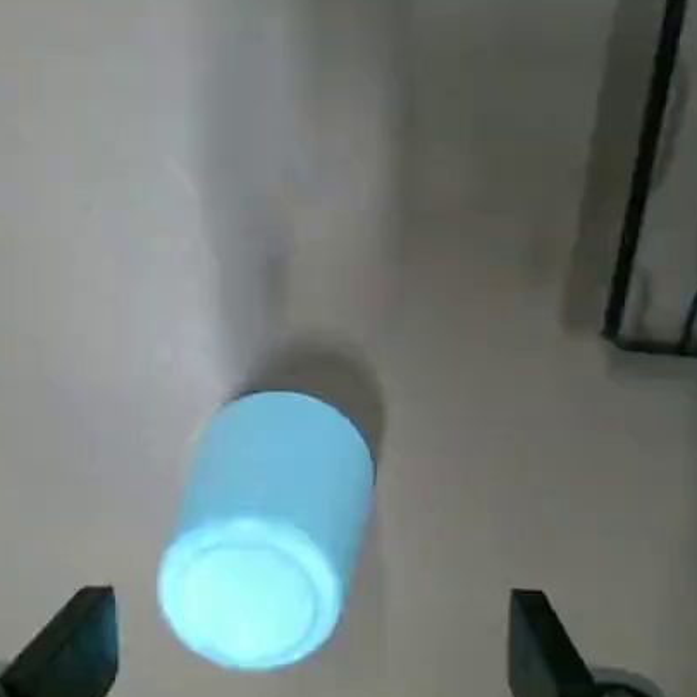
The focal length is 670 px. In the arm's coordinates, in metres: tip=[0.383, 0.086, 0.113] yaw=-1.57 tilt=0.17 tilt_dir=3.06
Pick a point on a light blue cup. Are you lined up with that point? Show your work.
Light blue cup: pixel (259, 560)
Where the gripper would land: (328, 511)
Offset right in the picture ~ -0.019 m
Offset up in the picture ~ -0.006 m
Picture right, in the arm's axes = (cos(yaw), sin(yaw)) = (cos(-1.57), sin(-1.57)) = (0.001, -1.000)
Picture up, in the arm's axes = (-sin(yaw), cos(yaw)) = (1.000, 0.001)
Move = offset right * picture right + offset up * picture up = -0.019 * (0.001, -1.000) + (-0.006) * (1.000, 0.001) = (-0.006, 0.019) m
New position = tip + move = (0.383, 0.086) + (-0.006, 0.019) = (0.377, 0.105) m
Distance to move = sqrt((-0.006)**2 + 0.019**2) = 0.01992 m
Lined up (within 0.02 m)? 0.01992 < 0.02, so yes
